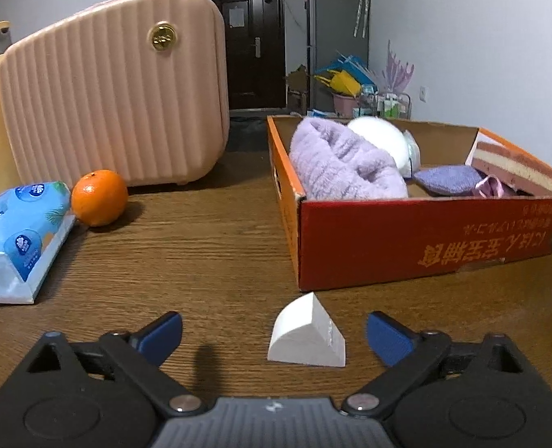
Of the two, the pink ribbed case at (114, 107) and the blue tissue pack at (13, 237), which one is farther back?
pink ribbed case
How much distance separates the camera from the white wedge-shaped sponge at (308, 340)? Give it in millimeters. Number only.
144
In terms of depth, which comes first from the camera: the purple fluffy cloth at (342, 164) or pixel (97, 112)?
purple fluffy cloth at (342, 164)
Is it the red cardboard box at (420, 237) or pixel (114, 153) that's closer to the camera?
red cardboard box at (420, 237)
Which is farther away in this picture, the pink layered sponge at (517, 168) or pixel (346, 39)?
pixel (346, 39)
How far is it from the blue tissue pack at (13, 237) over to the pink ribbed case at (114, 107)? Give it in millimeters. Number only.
176
